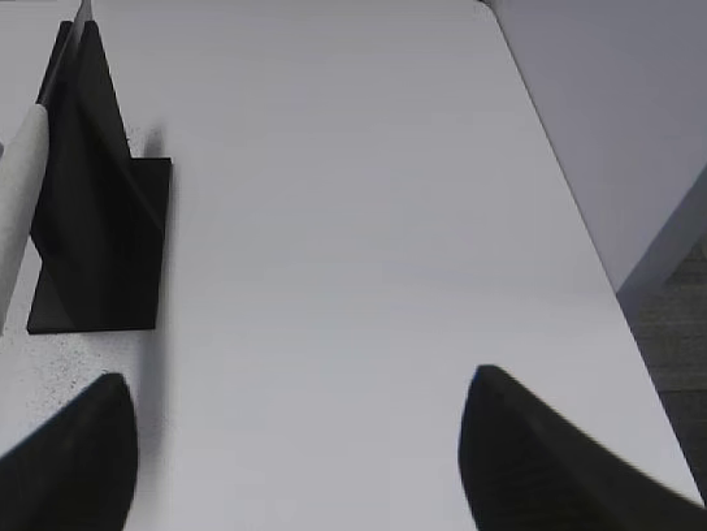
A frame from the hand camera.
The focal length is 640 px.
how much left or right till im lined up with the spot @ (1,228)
Left: 11.8 cm.
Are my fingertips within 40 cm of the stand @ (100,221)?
Yes.
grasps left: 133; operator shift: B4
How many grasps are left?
There are 133 grasps left.
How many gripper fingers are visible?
Two gripper fingers
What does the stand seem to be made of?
It seems to be made of smooth metal or plastic.
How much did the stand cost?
Can't tell from the photo
